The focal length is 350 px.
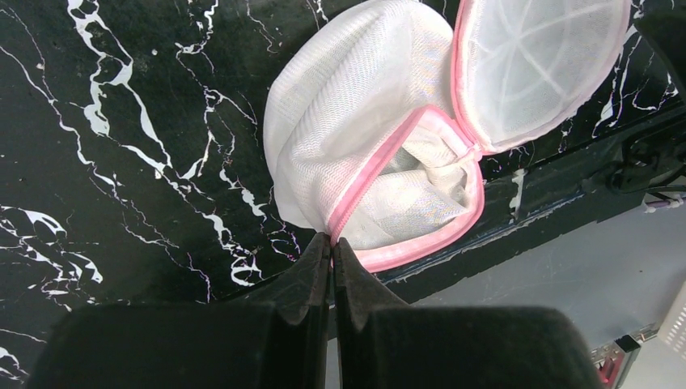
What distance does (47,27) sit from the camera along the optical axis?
0.616ft

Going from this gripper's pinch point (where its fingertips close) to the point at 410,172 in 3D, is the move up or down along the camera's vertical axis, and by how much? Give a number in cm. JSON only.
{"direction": "up", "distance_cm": 3.6}

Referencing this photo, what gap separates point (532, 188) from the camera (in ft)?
1.199

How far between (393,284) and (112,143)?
292 millimetres

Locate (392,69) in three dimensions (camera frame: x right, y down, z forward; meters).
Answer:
(0.033, -0.075, 0.205)

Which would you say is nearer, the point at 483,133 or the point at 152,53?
the point at 152,53

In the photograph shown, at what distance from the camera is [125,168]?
240mm

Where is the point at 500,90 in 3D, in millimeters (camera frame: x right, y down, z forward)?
(128, -84, 272)

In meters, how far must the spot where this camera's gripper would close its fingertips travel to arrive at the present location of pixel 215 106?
0.140

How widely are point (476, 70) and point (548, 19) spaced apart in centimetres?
7.1

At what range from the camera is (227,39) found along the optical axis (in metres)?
0.214

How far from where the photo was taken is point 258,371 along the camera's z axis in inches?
1.24

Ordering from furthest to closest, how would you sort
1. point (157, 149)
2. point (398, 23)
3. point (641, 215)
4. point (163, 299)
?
point (641, 215), point (163, 299), point (157, 149), point (398, 23)

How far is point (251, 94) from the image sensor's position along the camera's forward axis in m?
0.236

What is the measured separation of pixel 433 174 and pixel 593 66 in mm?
156

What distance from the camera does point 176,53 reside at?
211 millimetres

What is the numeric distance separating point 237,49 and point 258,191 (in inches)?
4.18

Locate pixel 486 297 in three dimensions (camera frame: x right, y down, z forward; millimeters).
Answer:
(195, 130, 453)

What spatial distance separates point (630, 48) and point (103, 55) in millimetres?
407

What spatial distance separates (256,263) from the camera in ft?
1.043

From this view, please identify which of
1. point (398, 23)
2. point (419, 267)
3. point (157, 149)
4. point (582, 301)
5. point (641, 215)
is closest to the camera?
point (398, 23)

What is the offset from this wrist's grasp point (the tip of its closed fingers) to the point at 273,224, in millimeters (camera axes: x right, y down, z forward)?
(-51, 5, 150)

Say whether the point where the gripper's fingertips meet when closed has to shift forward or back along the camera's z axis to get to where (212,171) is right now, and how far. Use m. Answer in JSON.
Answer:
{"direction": "forward", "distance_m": 0.109}

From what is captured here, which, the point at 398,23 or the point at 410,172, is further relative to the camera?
the point at 410,172

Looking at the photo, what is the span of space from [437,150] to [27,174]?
0.904ft

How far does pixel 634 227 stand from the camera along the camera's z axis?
1.514 feet

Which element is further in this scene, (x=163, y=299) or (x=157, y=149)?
(x=163, y=299)
